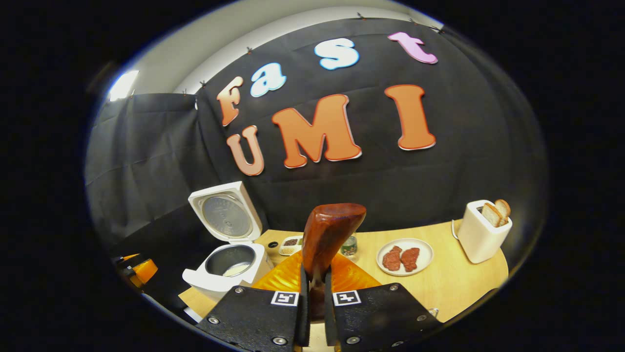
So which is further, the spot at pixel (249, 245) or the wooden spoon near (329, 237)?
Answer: The spot at pixel (249, 245) is deeper.
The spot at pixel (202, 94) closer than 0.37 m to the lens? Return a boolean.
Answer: False
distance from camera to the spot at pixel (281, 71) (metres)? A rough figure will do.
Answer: It's about 0.57 m away.
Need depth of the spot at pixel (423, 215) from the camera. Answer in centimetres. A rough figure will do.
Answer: 54 cm, roughly.
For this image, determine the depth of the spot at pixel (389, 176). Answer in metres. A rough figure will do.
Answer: 0.56 m from the camera.
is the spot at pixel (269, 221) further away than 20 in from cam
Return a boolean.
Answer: True
